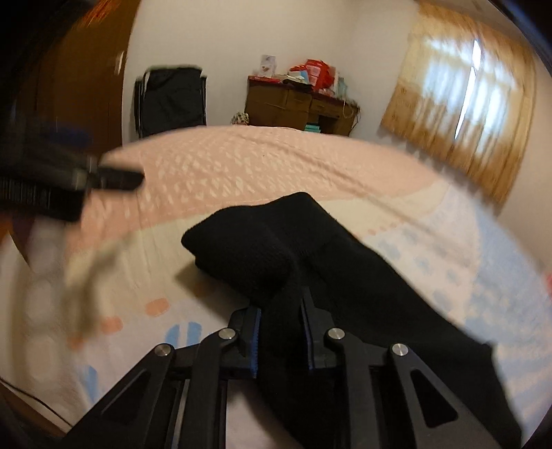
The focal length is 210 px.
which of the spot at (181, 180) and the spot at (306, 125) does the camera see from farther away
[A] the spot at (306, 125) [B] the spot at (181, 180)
[A]
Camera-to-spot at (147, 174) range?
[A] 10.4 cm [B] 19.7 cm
[B]
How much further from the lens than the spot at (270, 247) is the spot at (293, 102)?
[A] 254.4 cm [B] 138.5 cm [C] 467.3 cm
[B]
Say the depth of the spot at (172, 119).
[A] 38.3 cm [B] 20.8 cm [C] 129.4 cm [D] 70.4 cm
[C]
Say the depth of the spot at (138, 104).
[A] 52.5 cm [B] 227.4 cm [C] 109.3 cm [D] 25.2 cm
[C]
